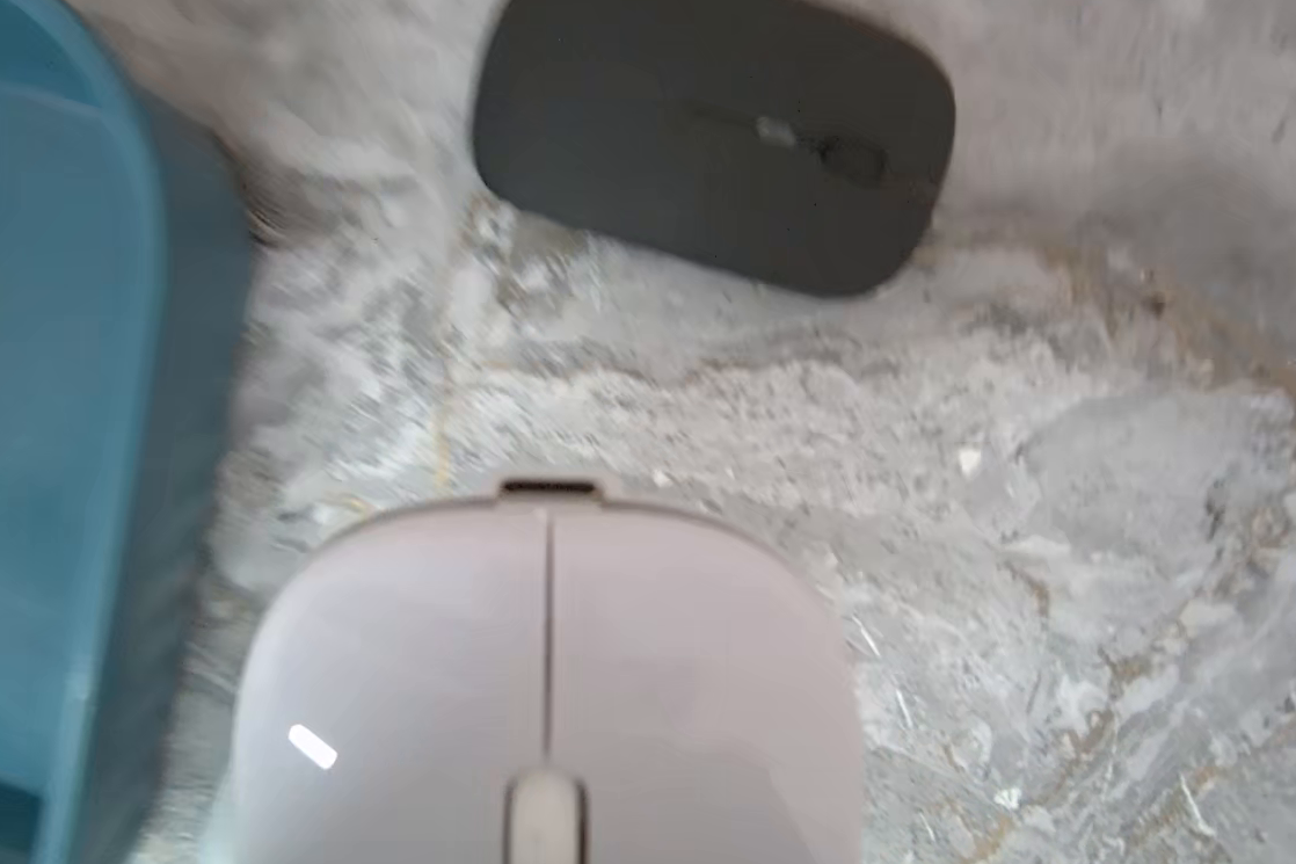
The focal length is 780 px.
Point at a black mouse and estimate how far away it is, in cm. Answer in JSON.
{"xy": [711, 120], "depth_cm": 17.4}
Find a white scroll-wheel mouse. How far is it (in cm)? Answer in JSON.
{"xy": [548, 728], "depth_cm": 6.5}
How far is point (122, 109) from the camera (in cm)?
13.8
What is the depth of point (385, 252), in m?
0.198
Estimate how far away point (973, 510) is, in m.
0.193
